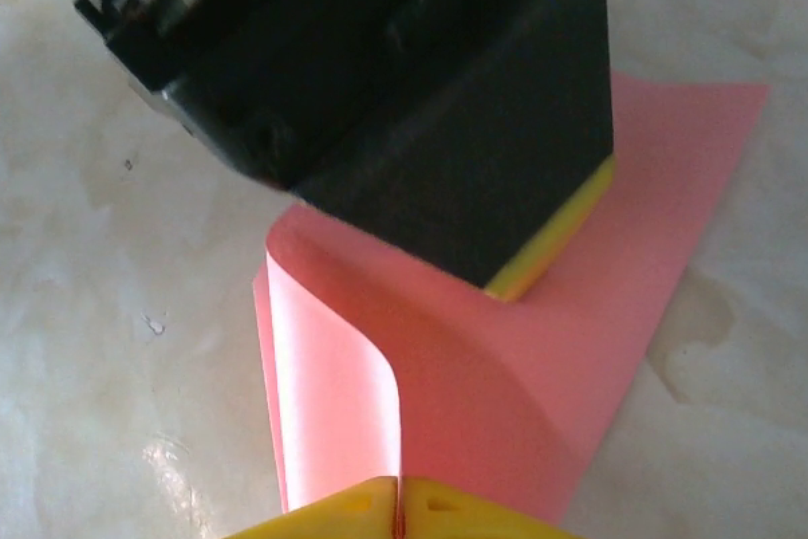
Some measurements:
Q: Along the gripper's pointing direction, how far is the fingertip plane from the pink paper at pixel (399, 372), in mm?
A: roughly 40 millimeters
